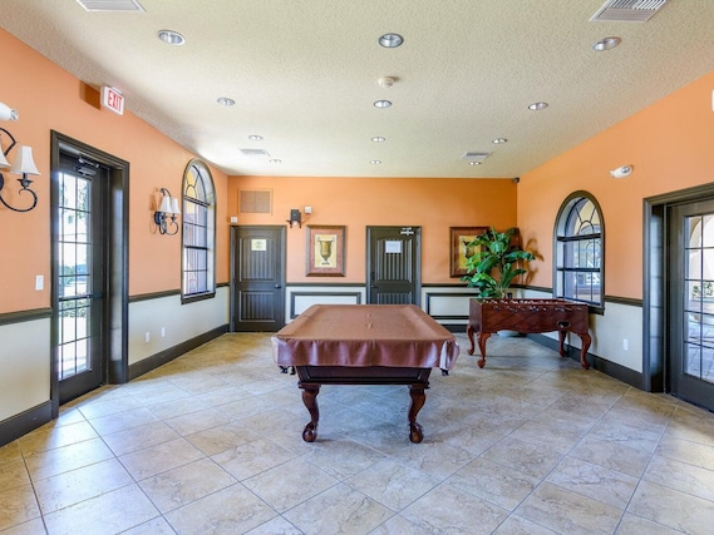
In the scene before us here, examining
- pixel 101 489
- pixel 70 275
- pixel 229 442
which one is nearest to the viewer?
pixel 101 489

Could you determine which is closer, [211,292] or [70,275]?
[70,275]

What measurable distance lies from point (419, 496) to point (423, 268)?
16.8 feet

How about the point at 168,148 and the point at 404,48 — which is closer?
the point at 404,48

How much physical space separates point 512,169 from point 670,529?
218 inches

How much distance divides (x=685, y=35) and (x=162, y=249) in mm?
5477

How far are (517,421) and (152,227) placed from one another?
447 centimetres

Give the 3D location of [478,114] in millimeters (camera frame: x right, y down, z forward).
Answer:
(1334, -1669, 4004)

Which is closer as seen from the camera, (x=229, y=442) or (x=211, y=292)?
(x=229, y=442)

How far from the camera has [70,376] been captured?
12.0 feet

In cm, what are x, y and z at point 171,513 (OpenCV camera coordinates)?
(-96, 128, 198)

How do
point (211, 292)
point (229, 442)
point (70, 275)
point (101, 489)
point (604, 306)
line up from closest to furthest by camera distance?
point (101, 489), point (229, 442), point (70, 275), point (604, 306), point (211, 292)

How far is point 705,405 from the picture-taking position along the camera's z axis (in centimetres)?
324

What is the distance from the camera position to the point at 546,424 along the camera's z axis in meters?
3.00

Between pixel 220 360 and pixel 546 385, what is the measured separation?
4.05 metres

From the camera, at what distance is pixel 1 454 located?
2.62m

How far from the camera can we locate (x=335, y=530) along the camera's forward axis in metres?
1.83

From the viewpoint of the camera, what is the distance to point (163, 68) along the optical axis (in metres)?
3.18

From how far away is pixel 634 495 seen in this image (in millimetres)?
2056

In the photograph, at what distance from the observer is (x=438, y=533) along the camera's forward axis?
1.80 meters

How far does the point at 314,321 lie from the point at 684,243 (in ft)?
12.0

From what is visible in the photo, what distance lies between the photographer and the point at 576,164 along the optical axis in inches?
198

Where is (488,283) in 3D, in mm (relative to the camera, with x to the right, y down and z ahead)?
(2238, 277, 6204)
